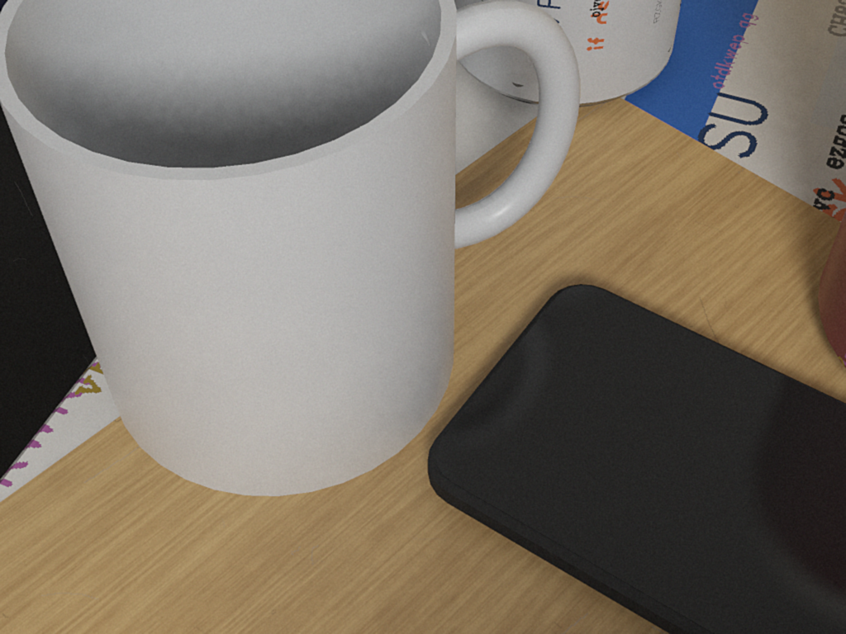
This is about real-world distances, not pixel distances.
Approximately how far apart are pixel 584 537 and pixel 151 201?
12.3 cm

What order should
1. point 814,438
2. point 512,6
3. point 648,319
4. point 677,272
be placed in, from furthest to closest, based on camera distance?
1. point 677,272
2. point 648,319
3. point 814,438
4. point 512,6

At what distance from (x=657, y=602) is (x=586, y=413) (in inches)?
2.00

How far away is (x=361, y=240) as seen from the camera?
8.65 inches

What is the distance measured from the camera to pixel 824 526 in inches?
10.18

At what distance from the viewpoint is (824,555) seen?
254mm

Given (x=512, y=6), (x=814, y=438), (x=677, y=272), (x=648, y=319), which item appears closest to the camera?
(x=512, y=6)

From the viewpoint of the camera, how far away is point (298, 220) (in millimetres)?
207

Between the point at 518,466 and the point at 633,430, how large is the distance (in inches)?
1.17

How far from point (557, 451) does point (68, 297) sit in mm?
718

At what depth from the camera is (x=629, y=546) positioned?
0.840 feet

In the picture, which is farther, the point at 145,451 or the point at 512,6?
the point at 145,451

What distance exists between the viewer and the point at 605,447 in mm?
273

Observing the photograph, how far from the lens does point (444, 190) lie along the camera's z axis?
0.784ft

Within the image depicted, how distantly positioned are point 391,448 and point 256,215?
0.306ft

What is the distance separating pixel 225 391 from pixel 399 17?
9.1 cm

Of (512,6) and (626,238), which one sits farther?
(626,238)

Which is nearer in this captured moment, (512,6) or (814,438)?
(512,6)

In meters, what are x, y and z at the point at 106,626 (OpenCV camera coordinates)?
(-0.070, 0.069, 0.255)

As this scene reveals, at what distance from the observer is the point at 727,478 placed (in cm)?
26.7

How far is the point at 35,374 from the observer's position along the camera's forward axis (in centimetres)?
90.6

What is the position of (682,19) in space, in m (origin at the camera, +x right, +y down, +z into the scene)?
(0.089, -0.102, 0.394)

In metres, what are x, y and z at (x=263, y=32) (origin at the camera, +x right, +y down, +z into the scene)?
(-0.039, -0.069, 0.278)
